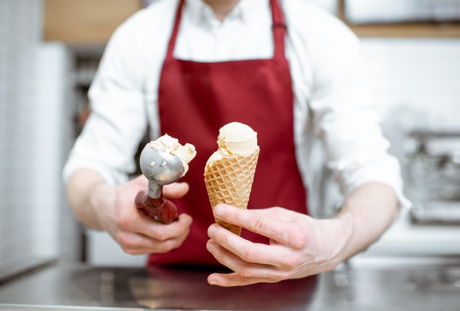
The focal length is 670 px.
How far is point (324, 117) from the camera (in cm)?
121.8
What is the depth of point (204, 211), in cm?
124.5
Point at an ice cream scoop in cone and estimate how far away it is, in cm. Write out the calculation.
Pixel: (232, 169)
Edge pixels: (223, 226), (239, 123)
Size in pixels = √((239 − 223)² + (226 − 123)²) = 104 px
Actual size ≈ 13.0 cm
Depth = focal length × actual size ÷ size in pixels = 670 × 13.0 ÷ 104 = 83.8 cm
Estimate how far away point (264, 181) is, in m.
1.229
